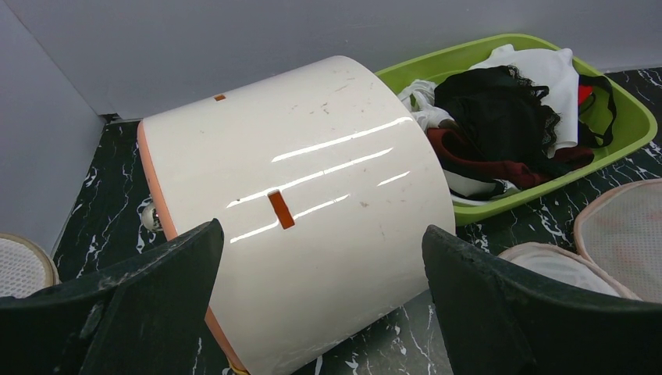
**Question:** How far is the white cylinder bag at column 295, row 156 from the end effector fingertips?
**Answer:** 7.0 cm.

